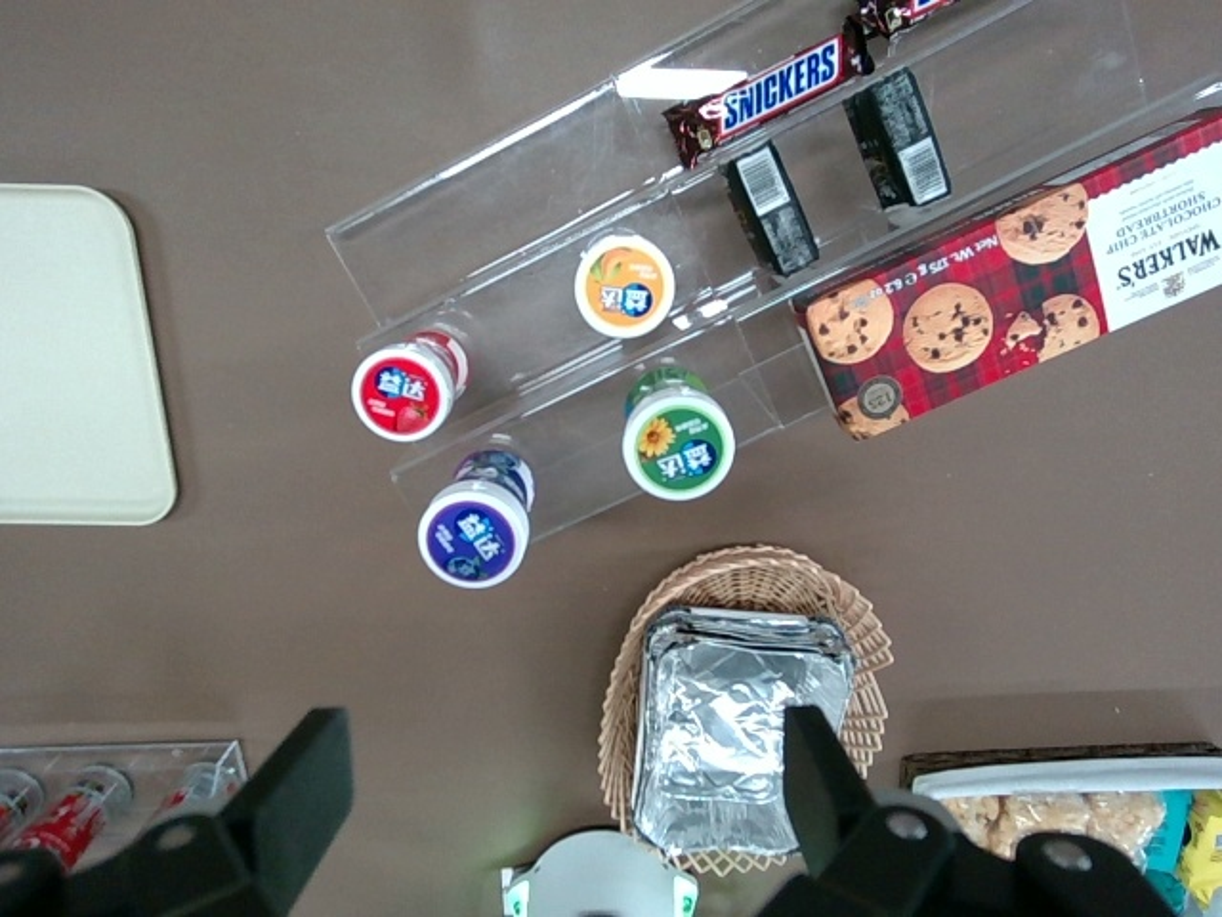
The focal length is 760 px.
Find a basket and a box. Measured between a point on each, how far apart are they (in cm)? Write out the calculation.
Basket: at (760, 577), depth ≈ 61.2 cm
Box: at (1051, 258), depth ≈ 40.5 cm
Gap in the image plane ≈ 23.5 cm
Depth gap = 61.2 - 40.5 = 20.7 cm
Total distance = sqrt(gap in the image plane^2 + depth gap^2) = sqrt(23.5^2 + 20.7^2) = 31.3 cm
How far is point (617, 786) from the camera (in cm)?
63.5
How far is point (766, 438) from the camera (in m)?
0.584
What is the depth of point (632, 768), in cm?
62.5
